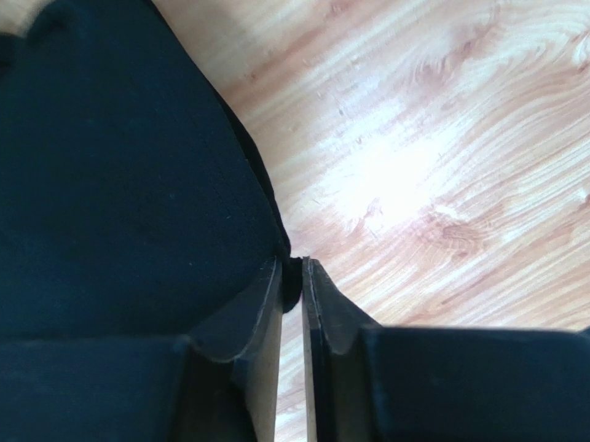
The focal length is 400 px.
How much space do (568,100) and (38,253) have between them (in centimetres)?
30.7

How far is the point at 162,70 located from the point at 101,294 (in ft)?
0.423

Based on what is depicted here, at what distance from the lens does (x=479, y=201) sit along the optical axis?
0.235 m

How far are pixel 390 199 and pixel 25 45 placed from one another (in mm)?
212

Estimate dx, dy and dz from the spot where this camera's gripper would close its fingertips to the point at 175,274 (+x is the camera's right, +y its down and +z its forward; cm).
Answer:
(-6.3, 1.3, 6.7)

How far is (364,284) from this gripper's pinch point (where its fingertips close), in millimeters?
117

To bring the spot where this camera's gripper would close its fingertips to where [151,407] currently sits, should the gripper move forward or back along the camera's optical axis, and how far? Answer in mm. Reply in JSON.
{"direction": "back", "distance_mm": 115}

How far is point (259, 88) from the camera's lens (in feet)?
0.699

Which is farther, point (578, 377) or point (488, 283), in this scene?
point (488, 283)

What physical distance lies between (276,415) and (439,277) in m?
0.157

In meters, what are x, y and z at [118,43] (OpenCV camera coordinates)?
(-0.087, -0.087, 0.193)

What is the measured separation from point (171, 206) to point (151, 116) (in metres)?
0.047

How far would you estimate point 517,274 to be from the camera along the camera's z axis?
251 mm

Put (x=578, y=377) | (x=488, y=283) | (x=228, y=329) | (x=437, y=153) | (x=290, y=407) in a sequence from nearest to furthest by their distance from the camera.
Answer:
(x=578, y=377)
(x=228, y=329)
(x=437, y=153)
(x=488, y=283)
(x=290, y=407)

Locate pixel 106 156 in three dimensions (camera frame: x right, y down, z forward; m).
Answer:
(-0.099, -0.034, 0.206)

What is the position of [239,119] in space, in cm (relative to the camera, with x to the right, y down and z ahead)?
(-3.1, -5.6, 21.9)

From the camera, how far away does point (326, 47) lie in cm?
20.6

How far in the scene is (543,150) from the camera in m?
0.224

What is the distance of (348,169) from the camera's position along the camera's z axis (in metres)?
0.229

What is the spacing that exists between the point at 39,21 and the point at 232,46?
0.099 m

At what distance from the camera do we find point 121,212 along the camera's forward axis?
8.39 inches

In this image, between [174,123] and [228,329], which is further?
[174,123]

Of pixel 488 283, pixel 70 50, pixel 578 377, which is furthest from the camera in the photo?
pixel 488 283

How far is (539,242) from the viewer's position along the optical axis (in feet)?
0.801

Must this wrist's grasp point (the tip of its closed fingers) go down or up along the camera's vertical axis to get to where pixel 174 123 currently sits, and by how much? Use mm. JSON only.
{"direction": "up", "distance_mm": 66}

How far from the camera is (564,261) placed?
24.8cm
